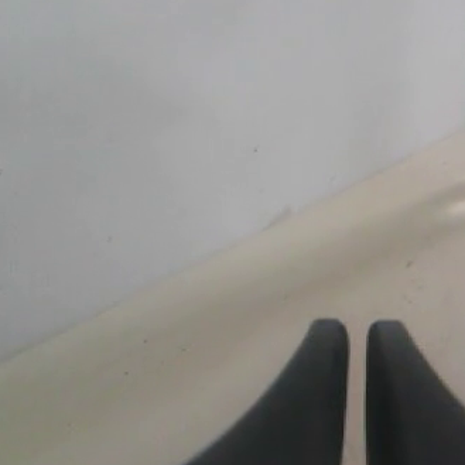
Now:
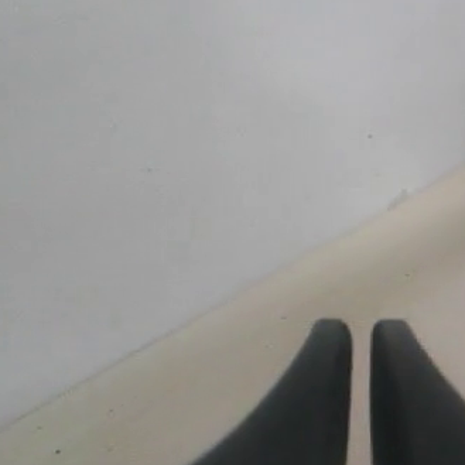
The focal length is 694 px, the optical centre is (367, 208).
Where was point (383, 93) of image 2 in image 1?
[271, 107]
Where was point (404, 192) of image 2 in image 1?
[288, 210]
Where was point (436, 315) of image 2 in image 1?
hidden
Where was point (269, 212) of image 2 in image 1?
[139, 224]
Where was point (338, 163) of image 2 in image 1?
[219, 176]
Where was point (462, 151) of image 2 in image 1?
[349, 172]
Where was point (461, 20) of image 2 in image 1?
[354, 39]
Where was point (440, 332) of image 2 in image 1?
hidden
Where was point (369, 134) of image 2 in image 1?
[254, 148]
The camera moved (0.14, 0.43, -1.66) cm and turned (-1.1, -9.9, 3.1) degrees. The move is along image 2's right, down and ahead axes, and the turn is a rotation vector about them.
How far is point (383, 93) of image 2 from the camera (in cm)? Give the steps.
Match in image 1: (271, 107)
Lens distortion: small
Without the rotation = (271, 107) rotated by (1.1, 9.9, -3.1) degrees = (386, 96)
Parallax in x = 386 - 383 = 3 px, too small to triangulate
Depth by eye ≈ 52.0 cm
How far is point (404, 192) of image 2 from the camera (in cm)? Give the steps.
Match in image 1: (288, 210)
Lens distortion: small
Without the rotation = (288, 210) rotated by (1.1, 9.9, -3.1) degrees = (408, 198)
Parallax in y = 198 - 192 = 6 px, too small to triangulate
Depth by eye ≈ 56.1 cm
